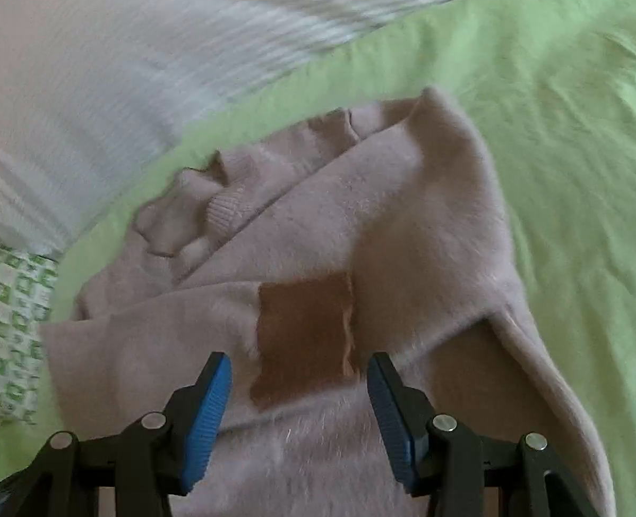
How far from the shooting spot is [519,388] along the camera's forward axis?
4.93 inches

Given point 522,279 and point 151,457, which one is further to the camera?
point 522,279

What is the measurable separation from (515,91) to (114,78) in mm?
362

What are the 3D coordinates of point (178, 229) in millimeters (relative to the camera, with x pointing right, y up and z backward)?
(-130, 29, -287)

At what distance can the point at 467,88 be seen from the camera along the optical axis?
0.734 ft

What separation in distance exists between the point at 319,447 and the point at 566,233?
0.186m

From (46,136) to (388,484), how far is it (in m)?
0.464

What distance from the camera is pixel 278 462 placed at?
164 millimetres

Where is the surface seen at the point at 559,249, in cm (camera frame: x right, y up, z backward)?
(13.7, 0.7, -14.8)

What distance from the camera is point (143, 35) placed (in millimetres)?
221

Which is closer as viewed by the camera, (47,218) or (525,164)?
(525,164)

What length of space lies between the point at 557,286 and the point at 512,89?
0.159 m

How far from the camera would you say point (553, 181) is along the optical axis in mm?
162

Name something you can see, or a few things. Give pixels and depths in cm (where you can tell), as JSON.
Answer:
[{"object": "patterned pillow", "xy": [4, 334]}, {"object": "white striped blanket", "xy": [100, 84], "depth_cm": 24.6}, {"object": "sweater", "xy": [354, 222], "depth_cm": 19.5}, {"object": "ribbed cuff", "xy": [227, 212], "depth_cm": 24.8}]

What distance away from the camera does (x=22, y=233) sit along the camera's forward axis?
0.383m

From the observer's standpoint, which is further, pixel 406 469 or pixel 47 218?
pixel 47 218

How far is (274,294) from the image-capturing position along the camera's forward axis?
20.1cm

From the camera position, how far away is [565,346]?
0.421ft
